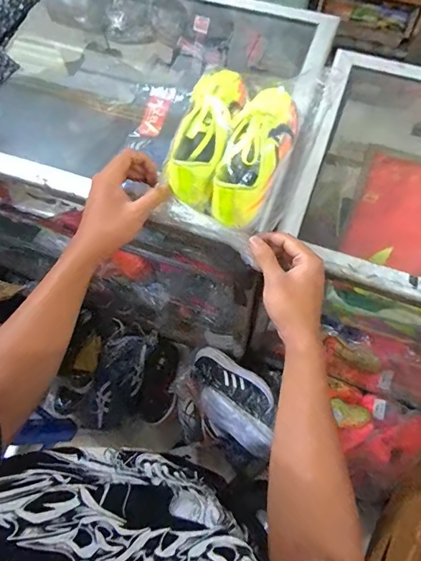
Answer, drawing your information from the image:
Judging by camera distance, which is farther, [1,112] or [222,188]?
[1,112]

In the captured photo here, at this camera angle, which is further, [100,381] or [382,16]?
[382,16]

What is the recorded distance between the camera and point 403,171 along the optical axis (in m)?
0.763

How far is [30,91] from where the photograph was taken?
2.227ft

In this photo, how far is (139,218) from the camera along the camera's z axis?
505 mm

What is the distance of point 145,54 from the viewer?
6.998 feet

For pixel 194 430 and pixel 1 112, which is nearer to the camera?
pixel 1 112

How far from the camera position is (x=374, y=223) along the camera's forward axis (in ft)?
2.315

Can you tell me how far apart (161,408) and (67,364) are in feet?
1.145

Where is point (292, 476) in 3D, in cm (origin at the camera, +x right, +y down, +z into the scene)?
(8.7, 20.8, 43.2)

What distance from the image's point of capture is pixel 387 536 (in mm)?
842

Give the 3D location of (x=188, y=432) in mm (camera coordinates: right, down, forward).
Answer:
(-75, 516, 1378)

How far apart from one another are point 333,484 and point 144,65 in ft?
7.494

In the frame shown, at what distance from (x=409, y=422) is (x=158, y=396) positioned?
0.787m

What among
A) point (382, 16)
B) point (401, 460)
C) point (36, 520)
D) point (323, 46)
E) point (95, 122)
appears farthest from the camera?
point (382, 16)

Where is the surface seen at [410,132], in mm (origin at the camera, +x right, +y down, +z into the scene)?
(894, -660, 1818)

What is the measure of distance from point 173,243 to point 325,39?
0.402 metres

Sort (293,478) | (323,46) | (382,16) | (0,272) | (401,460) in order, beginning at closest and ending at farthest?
(293,478) < (323,46) < (401,460) < (0,272) < (382,16)

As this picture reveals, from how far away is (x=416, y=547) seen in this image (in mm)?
702

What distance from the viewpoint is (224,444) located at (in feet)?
4.043

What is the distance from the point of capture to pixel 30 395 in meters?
0.464

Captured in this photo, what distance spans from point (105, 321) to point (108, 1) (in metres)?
1.665

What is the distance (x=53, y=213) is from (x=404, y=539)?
886 millimetres
